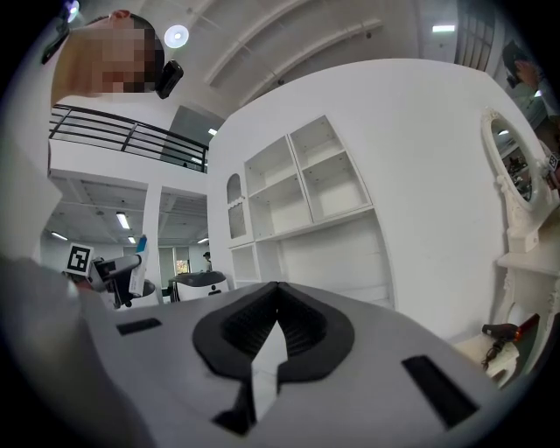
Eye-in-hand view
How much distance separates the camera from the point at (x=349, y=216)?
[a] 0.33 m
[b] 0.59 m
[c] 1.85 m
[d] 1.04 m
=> b
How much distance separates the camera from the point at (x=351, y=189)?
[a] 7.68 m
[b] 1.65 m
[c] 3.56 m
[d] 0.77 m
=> d
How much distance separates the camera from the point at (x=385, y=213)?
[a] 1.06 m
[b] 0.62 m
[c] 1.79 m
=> b
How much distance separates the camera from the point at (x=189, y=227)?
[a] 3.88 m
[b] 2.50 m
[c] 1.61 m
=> a
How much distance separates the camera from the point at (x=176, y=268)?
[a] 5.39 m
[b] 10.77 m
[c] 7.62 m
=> a
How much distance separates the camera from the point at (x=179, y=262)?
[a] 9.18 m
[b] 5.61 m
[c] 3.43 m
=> b
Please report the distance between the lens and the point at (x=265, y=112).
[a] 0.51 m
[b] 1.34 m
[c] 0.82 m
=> b
